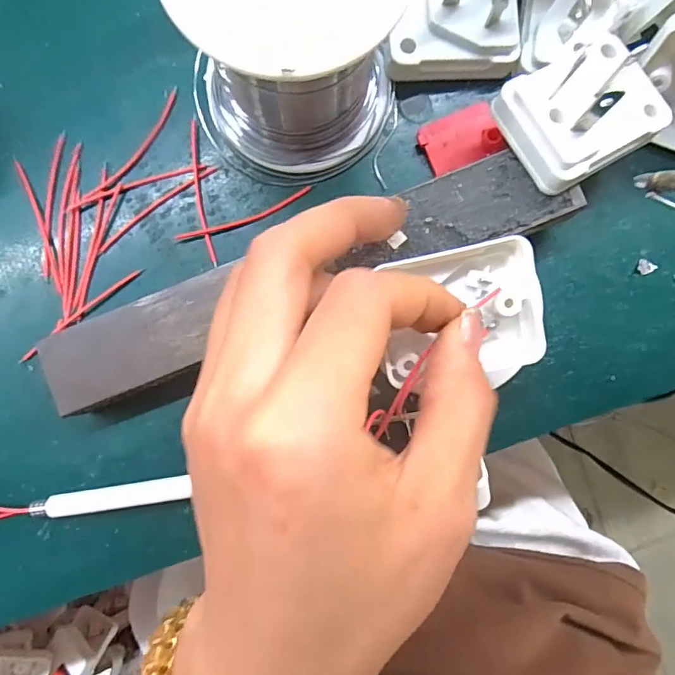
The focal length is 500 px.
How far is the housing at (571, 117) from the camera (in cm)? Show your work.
Edges: (513, 153), (647, 75)
Actual span ≈ 5.0 cm
Apparent span = √((647 − 513)² + (153 − 75)²) = 155 px
Distance = focal length × actual span ÷ apparent span = 500 × 5.0 ÷ 155 = 16.1 cm
